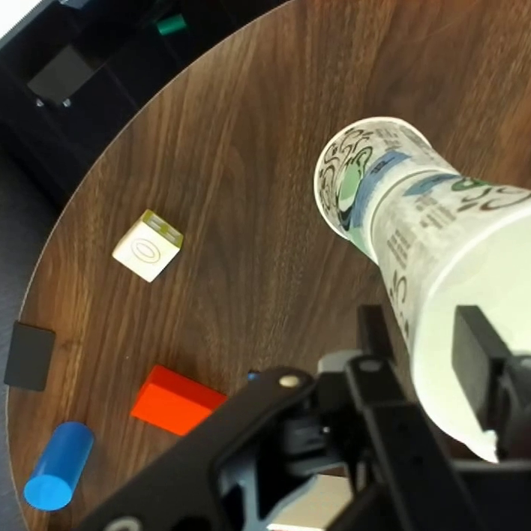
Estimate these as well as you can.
Q1. To bring the blue cylinder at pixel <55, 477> to the red block at pixel <178, 402>, is the motion to the right or to the left in the image?
A1. Right

Q2. Is a finger opening of 2 in wide enough for the blue cylinder?
A2. Yep

